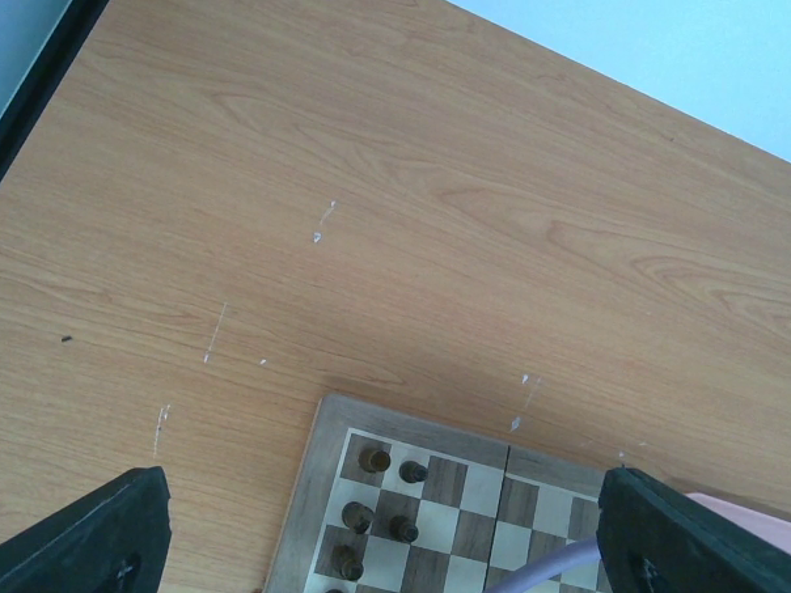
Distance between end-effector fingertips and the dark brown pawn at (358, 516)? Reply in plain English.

The straight-line distance between the gripper tips and the dark brown pawn at (358, 516) is 23.8 centimetres.

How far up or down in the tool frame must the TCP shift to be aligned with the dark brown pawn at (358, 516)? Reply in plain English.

The gripper's vertical error to the dark brown pawn at (358, 516), expressed in its own frame, is 17.4 centimetres down.

